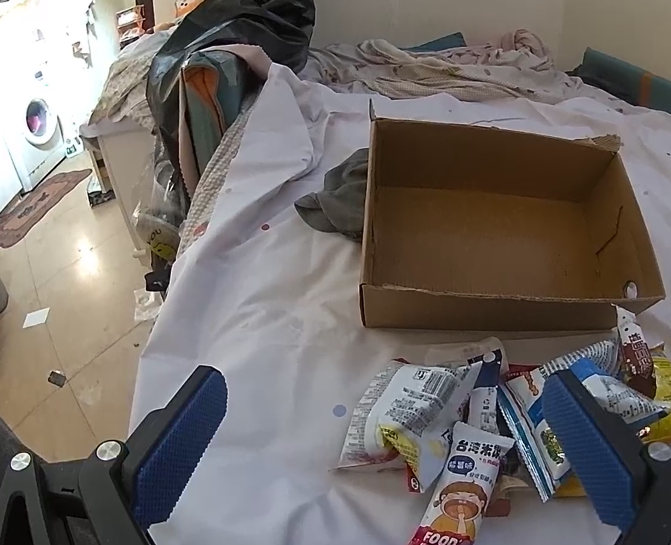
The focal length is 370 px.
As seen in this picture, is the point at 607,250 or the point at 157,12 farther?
the point at 157,12

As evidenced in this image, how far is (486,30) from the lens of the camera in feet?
4.839

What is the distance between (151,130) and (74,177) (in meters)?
1.795

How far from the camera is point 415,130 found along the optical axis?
1.147ft

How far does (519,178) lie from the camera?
0.384m

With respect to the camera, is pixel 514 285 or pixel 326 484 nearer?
pixel 326 484

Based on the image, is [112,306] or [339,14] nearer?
[112,306]

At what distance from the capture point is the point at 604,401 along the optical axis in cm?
17.6

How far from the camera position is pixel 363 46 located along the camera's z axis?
1339 millimetres

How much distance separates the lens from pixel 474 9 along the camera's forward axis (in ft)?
4.612

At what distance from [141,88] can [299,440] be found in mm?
839

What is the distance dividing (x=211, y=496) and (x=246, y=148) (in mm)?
501

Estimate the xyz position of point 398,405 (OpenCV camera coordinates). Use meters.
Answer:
(0.039, 0.086, 0.228)

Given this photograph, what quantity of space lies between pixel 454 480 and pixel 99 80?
372.0 cm

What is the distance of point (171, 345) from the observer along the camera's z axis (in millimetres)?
345

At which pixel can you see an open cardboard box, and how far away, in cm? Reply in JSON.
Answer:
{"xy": [496, 228], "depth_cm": 39.5}

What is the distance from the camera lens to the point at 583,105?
83.1 centimetres

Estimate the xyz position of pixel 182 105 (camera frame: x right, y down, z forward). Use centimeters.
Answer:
(-27.8, -28.8, 57.2)
